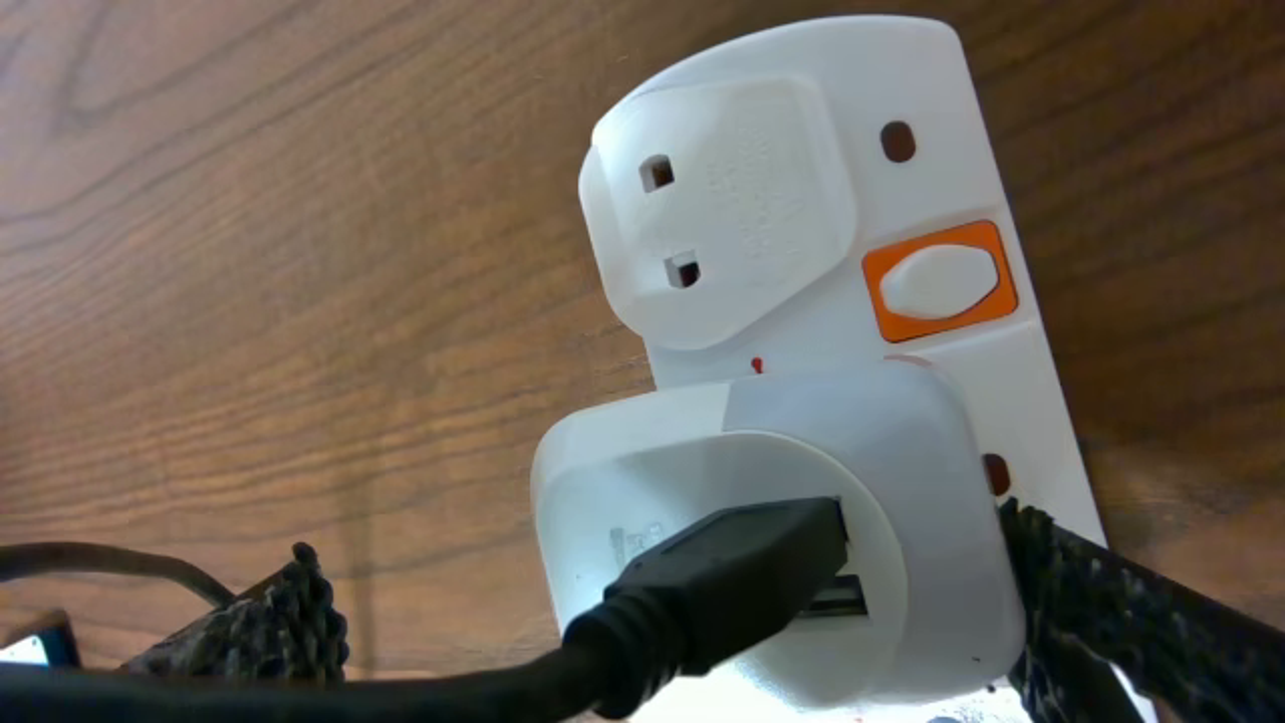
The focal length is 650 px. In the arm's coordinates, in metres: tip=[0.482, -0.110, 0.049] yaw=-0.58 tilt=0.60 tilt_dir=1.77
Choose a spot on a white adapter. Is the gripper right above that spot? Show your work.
White adapter: at (800, 219)
Spot straight below the gripper: (635, 597)
Offset right in the image: about 0.018 m
Offset up in the image: about 0.057 m
Image right, in the arm's axes = (cos(yaw), sin(yaw)) = (cos(-0.58), sin(-0.58)) = (0.836, -0.548)
Image up, in the arm's axes = (-sin(yaw), cos(yaw)) = (0.548, 0.836)
Move = offset right * image right + offset up * image up = 0.018 * (0.836, -0.548) + 0.057 * (0.548, 0.836) = (0.046, 0.038) m
Goal = tip + move = (0.482, -0.110) + (0.046, 0.038) = (0.528, -0.072) m
Distance to move = sqrt(0.046^2 + 0.038^2) = 0.060 m
Lined up (within 0.02 m)? 0.060 >= 0.02, so no
